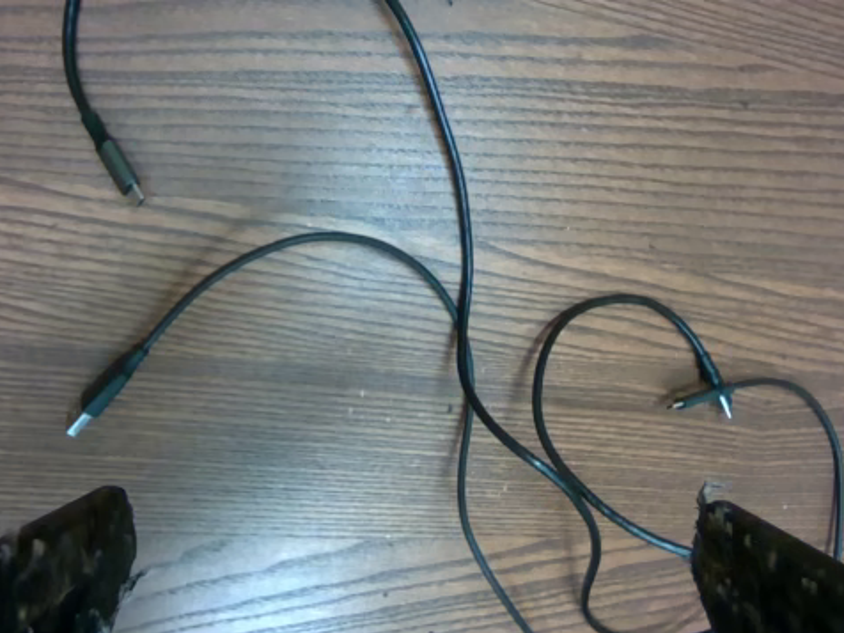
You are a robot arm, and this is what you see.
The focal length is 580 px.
What lateral offset do the fingertips have to make up to be aligned with the small plug at (x=107, y=387) in cm?
The horizontal offset in the image from the tool tip to the small plug at (x=107, y=387) is 14.1 cm to the left.
How far must you still advance to be level with the small plug at (x=107, y=387) in cm?
Along the gripper's pointing direction, the small plug at (x=107, y=387) lies ahead of the fingertips by 14.7 cm.
